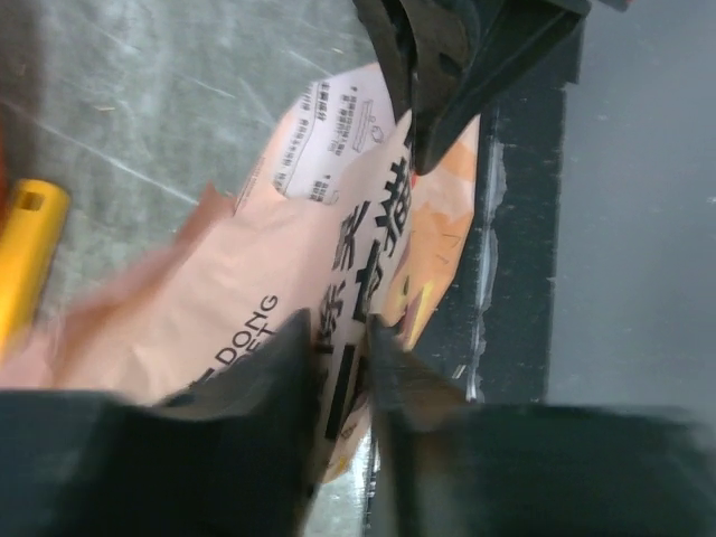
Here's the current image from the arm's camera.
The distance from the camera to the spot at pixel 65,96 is 29 cm.
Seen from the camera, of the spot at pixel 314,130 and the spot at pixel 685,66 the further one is the spot at pixel 685,66.
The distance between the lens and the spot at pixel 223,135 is 30 cm.
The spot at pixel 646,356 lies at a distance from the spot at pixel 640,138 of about 16 cm.
